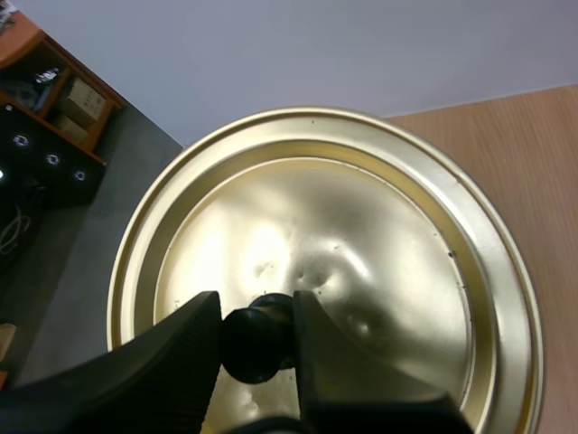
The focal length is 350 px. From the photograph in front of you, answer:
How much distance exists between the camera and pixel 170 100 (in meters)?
0.49

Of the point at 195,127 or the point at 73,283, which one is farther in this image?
the point at 73,283

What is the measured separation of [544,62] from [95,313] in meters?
1.75

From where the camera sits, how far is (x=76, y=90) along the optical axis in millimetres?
2005

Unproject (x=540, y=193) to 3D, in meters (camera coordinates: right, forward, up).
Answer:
(0.244, 0.347, 0.022)

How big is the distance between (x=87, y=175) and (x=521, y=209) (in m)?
2.12

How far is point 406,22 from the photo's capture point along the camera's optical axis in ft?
1.12

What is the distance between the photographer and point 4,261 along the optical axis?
6.416ft

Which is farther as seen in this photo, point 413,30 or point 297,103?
point 297,103

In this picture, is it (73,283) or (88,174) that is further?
(88,174)

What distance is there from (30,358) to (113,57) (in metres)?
1.75

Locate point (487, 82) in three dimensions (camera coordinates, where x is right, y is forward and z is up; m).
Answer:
(0.218, 0.397, 0.152)

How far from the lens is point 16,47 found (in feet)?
4.84

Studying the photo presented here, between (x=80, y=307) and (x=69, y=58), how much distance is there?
142.9 centimetres

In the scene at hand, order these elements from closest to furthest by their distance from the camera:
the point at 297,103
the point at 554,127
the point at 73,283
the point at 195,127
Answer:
the point at 554,127 → the point at 297,103 → the point at 195,127 → the point at 73,283

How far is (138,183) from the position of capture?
6.097 ft

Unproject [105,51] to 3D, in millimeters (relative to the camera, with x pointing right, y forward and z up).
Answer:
(-226, 414, 196)

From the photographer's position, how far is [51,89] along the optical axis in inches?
74.33

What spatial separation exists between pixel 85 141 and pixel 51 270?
75.1 centimetres

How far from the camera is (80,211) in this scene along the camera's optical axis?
1.97 m

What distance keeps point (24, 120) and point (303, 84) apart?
1.84 metres

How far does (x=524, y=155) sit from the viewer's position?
0.37 meters

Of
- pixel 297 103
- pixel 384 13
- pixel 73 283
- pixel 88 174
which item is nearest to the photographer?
pixel 384 13
